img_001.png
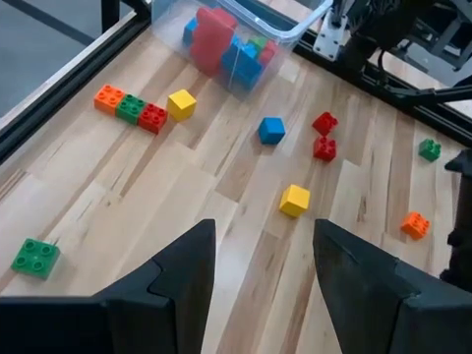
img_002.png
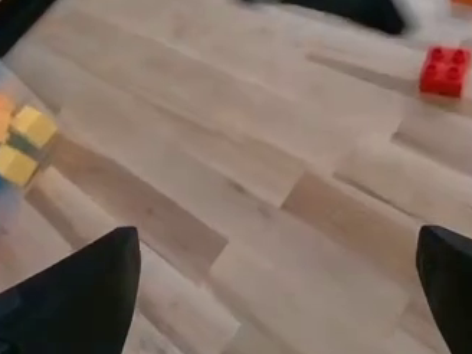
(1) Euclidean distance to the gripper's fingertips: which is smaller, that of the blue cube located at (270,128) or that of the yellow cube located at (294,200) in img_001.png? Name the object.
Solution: yellow cube
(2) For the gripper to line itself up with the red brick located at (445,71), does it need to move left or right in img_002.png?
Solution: right
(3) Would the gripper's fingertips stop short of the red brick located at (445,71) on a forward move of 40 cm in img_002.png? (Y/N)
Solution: N
